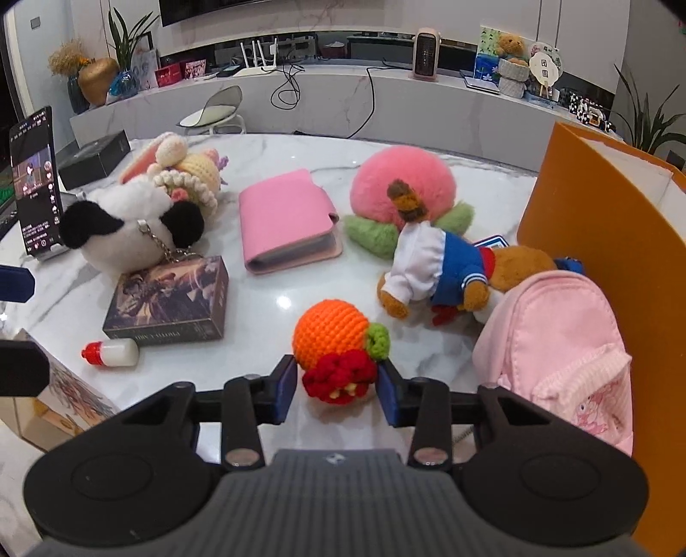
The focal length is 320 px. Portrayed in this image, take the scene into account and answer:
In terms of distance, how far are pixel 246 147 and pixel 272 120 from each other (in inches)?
45.12

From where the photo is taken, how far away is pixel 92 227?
166mm

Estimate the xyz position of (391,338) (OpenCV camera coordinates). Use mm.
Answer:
(34, 31, 198)

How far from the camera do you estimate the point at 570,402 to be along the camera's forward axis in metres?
0.10

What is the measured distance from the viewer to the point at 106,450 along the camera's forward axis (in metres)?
0.05

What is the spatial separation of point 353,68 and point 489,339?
58.47 inches

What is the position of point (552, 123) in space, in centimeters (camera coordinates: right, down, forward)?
(91.2, -70.0, 99.9)

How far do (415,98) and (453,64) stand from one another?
1.284 ft

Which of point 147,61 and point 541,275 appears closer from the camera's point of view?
point 541,275

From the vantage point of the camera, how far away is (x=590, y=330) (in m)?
0.12

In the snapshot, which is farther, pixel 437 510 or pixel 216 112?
pixel 216 112

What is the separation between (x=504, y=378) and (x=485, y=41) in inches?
61.51

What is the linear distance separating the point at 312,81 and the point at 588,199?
134.7cm

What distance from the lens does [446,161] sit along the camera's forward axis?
35.7cm

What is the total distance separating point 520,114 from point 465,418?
141.4 centimetres

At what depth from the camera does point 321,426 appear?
0.534ft

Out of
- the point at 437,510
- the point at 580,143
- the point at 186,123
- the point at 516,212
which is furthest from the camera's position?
the point at 186,123

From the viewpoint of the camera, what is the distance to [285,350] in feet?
0.64

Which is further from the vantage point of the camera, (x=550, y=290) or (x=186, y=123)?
(x=186, y=123)

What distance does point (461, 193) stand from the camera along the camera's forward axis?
12.17 inches

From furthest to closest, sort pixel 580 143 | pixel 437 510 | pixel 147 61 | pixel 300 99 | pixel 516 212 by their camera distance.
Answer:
pixel 147 61 → pixel 300 99 → pixel 516 212 → pixel 580 143 → pixel 437 510

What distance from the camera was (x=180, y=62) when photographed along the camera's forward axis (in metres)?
1.41

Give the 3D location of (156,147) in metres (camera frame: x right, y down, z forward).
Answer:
(-0.172, -0.134, 0.248)
